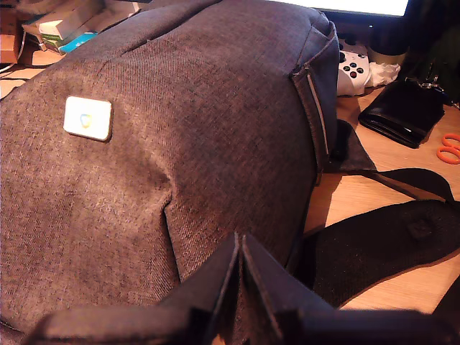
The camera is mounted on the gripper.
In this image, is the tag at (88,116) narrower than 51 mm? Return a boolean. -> true
